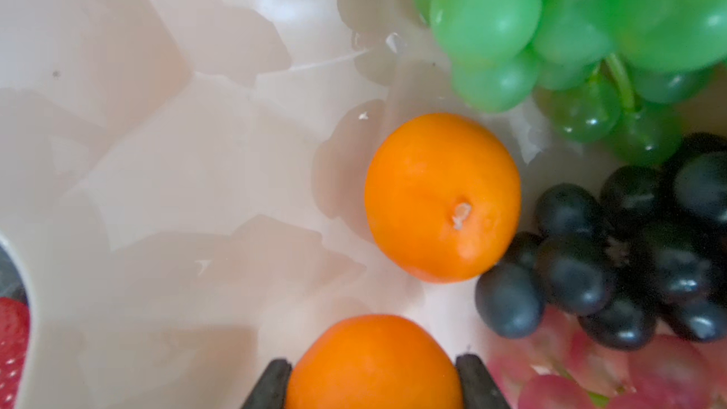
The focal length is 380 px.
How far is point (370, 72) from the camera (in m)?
0.111
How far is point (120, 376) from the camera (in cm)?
8.5
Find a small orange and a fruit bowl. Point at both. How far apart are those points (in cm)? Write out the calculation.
Small orange: pixel (441, 183), depth ~ 9.4 cm
Fruit bowl: pixel (138, 54), depth ~ 8.1 cm
Difference in the image plane ~ 7.3 cm
Depth difference = 9.4 - 8.1 = 1.3 cm
Straight-line distance = sqrt(difference in the image plane**2 + depth difference**2) = sqrt(7.3**2 + 1.3**2) = 7.4 cm
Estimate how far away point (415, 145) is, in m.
0.097
